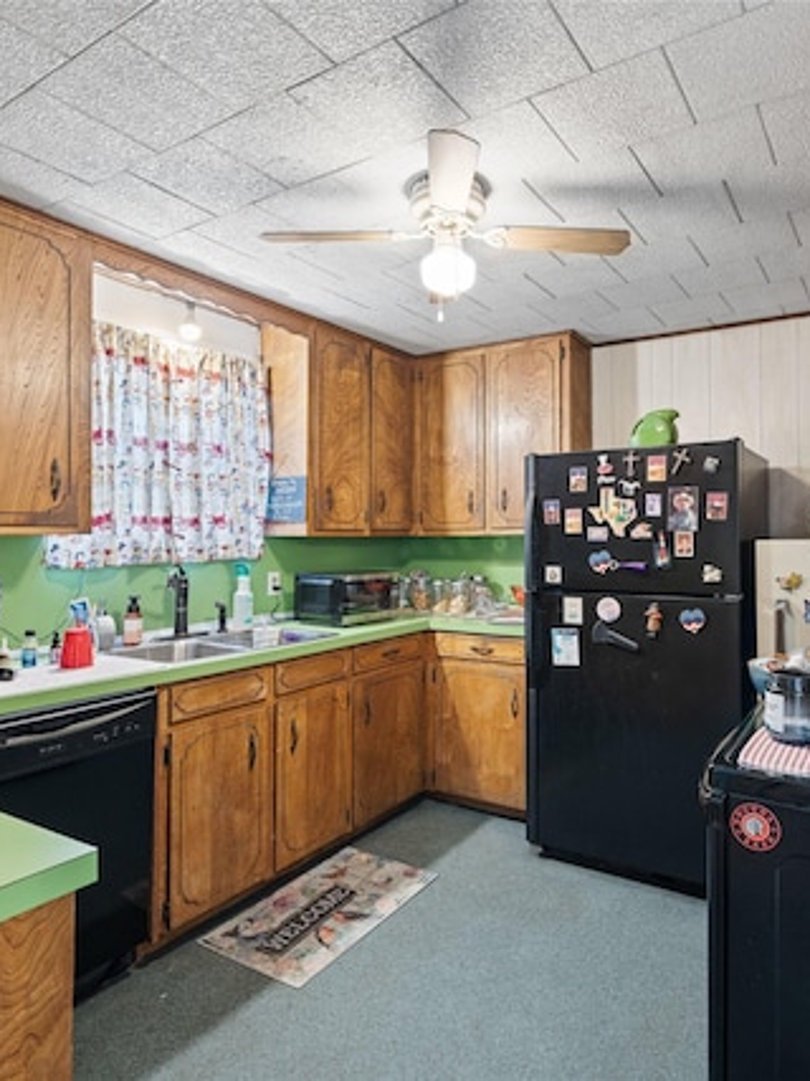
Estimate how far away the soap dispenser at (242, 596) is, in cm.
313.3
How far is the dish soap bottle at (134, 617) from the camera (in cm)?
263.5
